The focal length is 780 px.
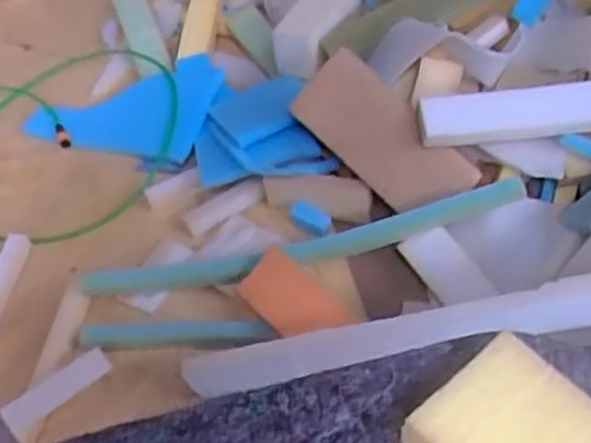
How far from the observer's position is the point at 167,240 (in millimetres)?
1442

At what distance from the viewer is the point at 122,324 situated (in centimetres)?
131.9

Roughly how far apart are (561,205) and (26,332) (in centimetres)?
96.1

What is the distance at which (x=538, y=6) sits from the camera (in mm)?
1346

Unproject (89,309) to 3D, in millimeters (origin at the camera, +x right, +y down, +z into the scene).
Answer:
(-350, 150, 1340)

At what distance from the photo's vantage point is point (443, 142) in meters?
1.231

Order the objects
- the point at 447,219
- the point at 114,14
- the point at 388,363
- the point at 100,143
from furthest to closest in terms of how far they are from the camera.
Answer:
the point at 114,14
the point at 100,143
the point at 447,219
the point at 388,363

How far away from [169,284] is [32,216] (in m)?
0.382

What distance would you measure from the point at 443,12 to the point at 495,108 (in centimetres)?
28.4

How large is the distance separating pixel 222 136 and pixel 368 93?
335mm

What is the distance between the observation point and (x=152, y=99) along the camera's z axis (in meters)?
1.572

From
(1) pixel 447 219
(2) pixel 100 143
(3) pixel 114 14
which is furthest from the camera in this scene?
(3) pixel 114 14

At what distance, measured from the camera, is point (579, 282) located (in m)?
1.043

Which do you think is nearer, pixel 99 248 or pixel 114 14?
pixel 99 248

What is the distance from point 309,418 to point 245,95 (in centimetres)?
103.7

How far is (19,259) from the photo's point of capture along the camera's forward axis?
57.95 inches

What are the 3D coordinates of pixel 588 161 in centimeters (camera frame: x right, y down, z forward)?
(47.1, -9.6, 123.8)

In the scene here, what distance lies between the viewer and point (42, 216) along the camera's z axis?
1537 millimetres

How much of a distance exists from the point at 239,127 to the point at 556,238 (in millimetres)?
590

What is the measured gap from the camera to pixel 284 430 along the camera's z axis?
493mm

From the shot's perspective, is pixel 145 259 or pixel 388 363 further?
pixel 145 259

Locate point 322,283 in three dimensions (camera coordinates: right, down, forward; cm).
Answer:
(4.7, 10.5, 132.0)

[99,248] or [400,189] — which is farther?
[99,248]
